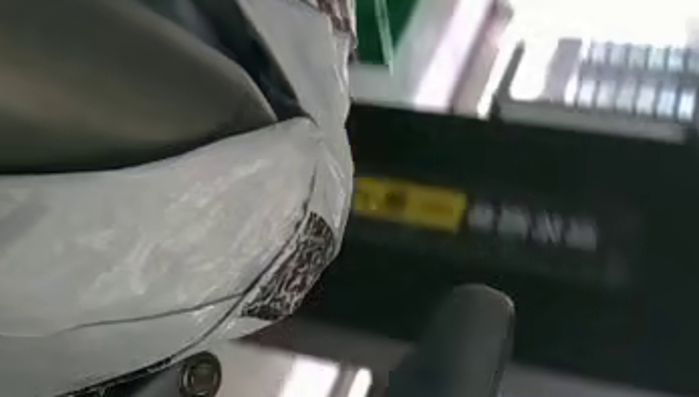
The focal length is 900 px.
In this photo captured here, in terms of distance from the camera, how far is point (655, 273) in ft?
1.323

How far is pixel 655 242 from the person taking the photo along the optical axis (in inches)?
16.35

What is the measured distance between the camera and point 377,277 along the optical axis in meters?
0.435

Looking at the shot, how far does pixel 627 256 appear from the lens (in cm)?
41.3

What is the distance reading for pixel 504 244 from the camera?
432 mm

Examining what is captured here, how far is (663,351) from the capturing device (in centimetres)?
37.7

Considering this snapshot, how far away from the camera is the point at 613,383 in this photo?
1.220 ft

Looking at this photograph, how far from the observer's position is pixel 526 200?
44.9 cm
